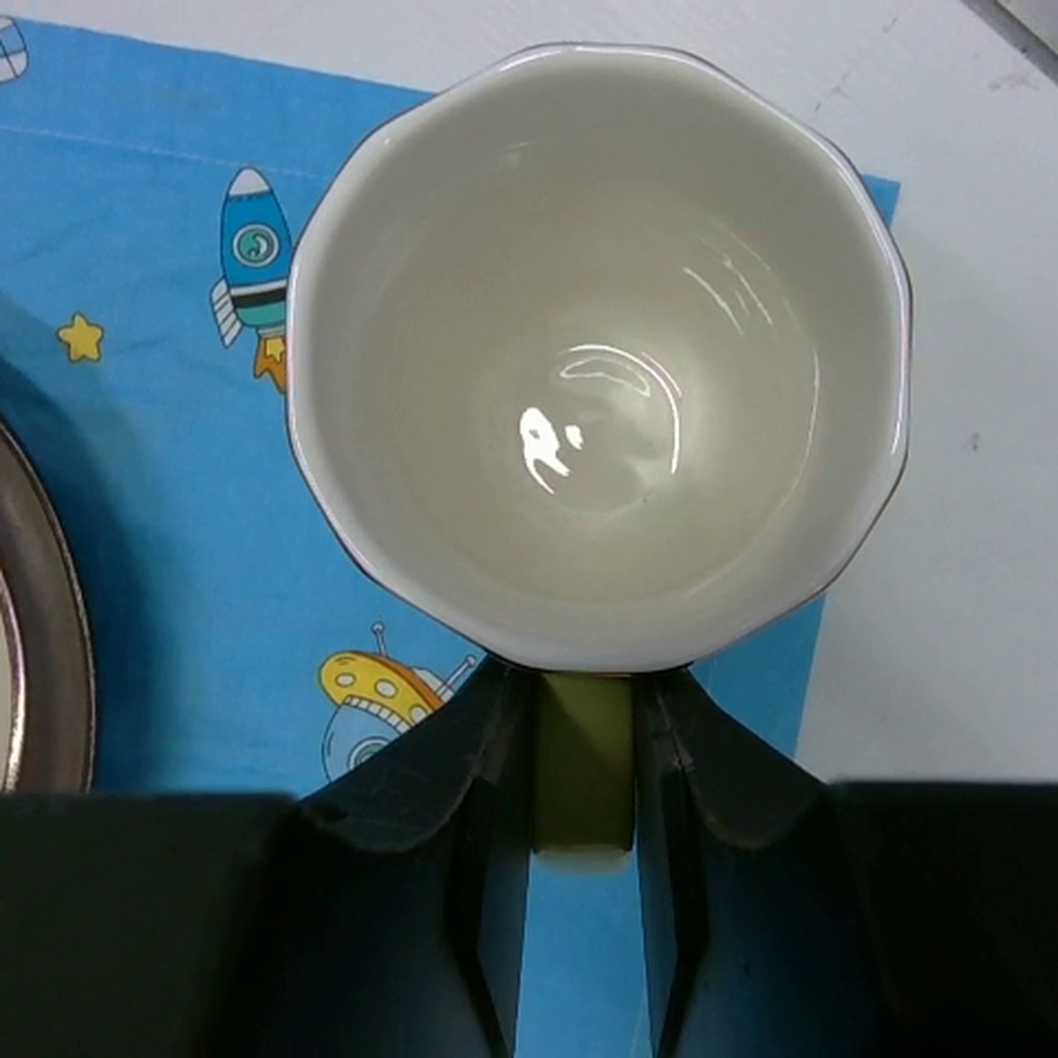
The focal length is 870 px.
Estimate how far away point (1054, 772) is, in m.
0.243
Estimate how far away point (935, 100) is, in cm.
23.9
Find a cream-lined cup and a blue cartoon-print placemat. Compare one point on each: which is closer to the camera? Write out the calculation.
Cream-lined cup: at (598, 309), depth: about 13.3 cm
Blue cartoon-print placemat: at (102, 197), depth: about 22.5 cm
Comparison: 13.3 < 22.5
Answer: cream-lined cup
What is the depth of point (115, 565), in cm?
22.5
